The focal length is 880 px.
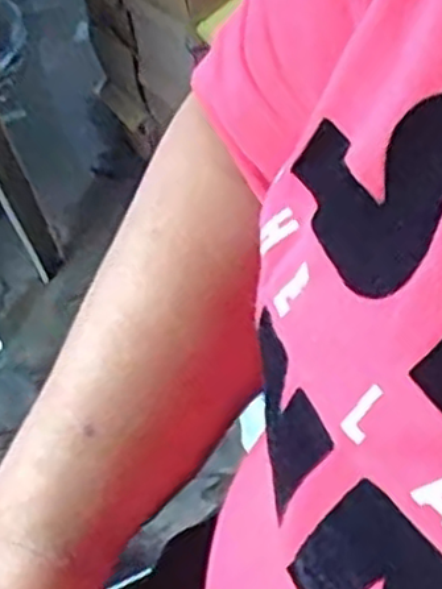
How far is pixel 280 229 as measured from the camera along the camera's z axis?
230 millimetres

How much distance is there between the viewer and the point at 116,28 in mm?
1250

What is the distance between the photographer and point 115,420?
12.15 inches

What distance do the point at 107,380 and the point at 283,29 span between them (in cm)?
13.4

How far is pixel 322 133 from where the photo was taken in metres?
0.223

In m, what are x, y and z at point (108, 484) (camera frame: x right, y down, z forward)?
(-0.037, 0.064, 0.303)

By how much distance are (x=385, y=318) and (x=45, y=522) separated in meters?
0.158

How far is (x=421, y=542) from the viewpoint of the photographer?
0.558 ft

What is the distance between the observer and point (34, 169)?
128.4 cm

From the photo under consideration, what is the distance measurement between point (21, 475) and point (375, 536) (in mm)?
160

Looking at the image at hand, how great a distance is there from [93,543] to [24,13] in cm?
170.9

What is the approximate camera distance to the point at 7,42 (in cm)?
172.6

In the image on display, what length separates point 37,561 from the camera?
28.8 cm

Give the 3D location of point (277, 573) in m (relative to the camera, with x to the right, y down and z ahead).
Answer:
(0.015, 0.071, 0.225)

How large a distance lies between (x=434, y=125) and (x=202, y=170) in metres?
0.162

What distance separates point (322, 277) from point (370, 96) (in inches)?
1.79

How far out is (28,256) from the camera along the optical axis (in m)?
1.244

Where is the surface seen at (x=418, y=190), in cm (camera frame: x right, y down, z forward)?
(4.3, -2.3, 18.8)
